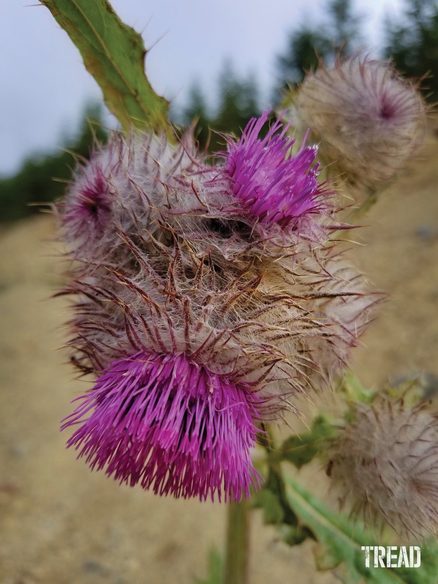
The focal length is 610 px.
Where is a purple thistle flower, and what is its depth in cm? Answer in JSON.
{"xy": [170, 428], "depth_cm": 12.7}
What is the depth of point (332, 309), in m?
0.151
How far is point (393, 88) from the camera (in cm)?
18.0
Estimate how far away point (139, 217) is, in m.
0.148
